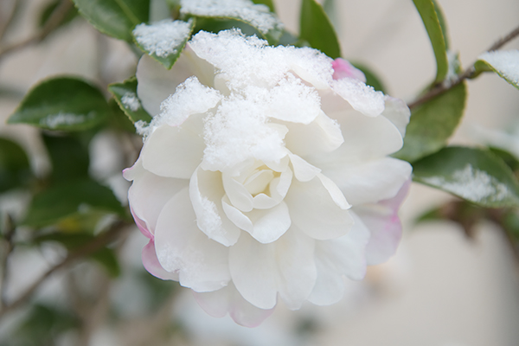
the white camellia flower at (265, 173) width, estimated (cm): 8
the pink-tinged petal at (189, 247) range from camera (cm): 14
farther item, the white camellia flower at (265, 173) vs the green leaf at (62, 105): green leaf
